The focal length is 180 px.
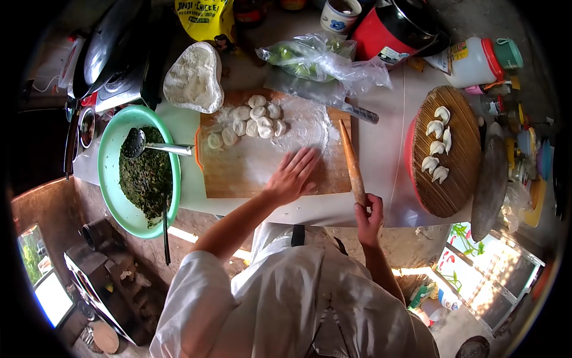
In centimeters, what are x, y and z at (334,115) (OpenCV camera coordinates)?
(11.6, -15.3, 44.4)

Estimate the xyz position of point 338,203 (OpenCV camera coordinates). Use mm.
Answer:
(139, 80, 503)

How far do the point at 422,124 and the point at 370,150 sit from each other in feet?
0.58

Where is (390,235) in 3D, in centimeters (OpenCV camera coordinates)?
(88.4, 52.8, 136.2)

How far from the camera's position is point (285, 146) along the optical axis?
17.81 inches

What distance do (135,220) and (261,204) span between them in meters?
0.44

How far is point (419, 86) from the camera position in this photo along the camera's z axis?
0.45 metres

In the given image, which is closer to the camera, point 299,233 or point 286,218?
point 299,233

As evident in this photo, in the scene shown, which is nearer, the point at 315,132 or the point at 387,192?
the point at 315,132

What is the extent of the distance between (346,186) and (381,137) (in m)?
0.18

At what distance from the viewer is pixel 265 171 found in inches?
18.12

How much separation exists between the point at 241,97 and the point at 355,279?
47.1 cm

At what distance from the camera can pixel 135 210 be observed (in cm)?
43.9

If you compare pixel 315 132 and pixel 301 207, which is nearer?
pixel 315 132

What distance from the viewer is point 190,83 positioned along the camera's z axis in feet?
1.25

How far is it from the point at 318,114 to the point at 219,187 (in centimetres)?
32.1

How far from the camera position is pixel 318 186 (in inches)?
18.84

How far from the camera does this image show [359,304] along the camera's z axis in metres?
0.20

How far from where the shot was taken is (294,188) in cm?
43.1

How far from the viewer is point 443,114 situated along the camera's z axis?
318 millimetres

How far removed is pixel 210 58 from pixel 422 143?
558mm
